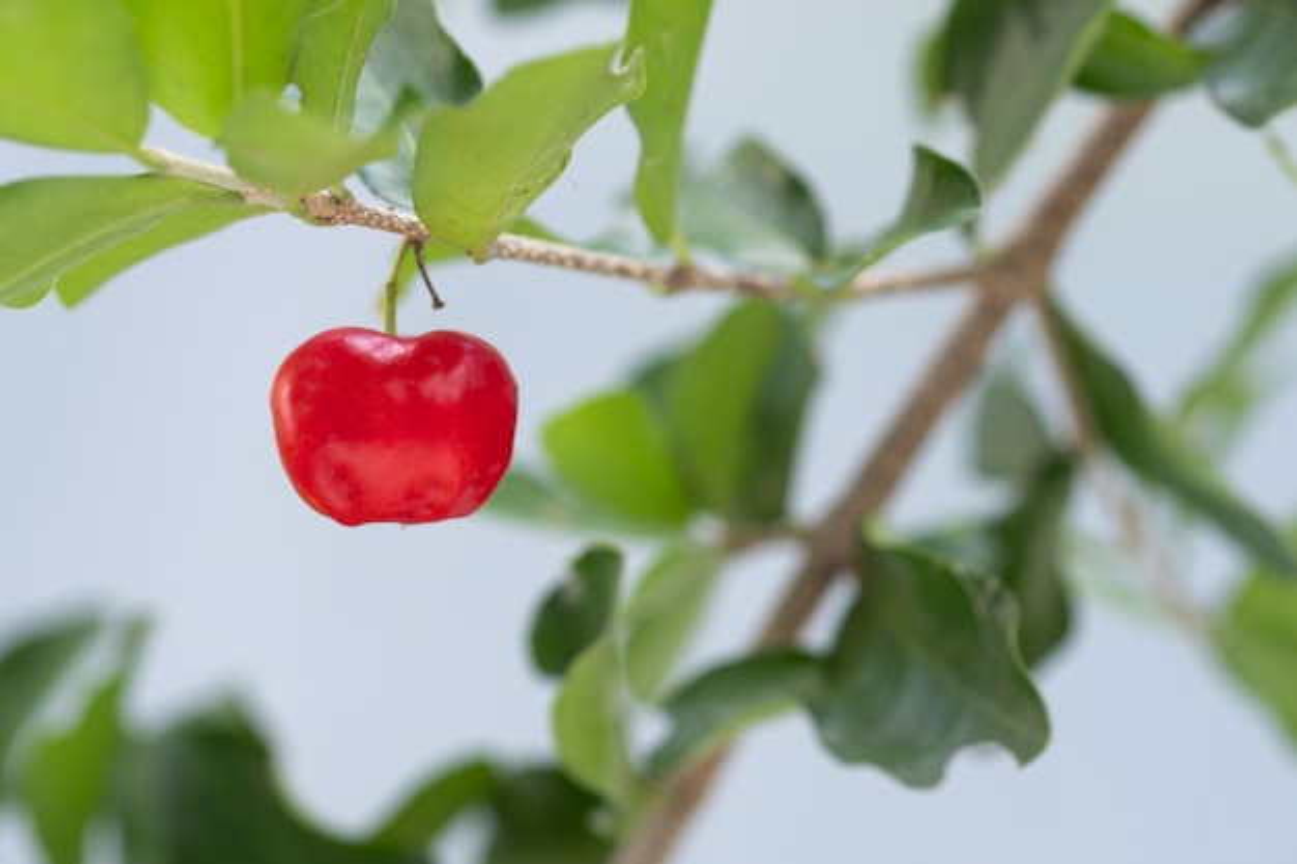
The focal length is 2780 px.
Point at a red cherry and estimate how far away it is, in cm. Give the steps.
Location: (394, 423)
Edges: (274, 421), (512, 425)
Size in the image = √((512 − 274)² + (425 − 421)²) = 238 px
Actual size ≈ 2.0 cm
Depth = focal length × actual size ÷ size in the image = 2780 × 2.0 ÷ 238 = 23.4 cm
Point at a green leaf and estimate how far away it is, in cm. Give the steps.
Location: (927, 672)
Edges: (904, 550), (939, 780)
Size in the image = √((939 − 904)² + (780 − 550)²) = 233 px
Actual size ≈ 2.5 cm
Depth = focal length × actual size ÷ size in the image = 2780 × 2.5 ÷ 233 = 29.8 cm
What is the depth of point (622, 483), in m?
0.369
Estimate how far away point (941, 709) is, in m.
0.292
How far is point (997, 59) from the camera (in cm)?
31.7
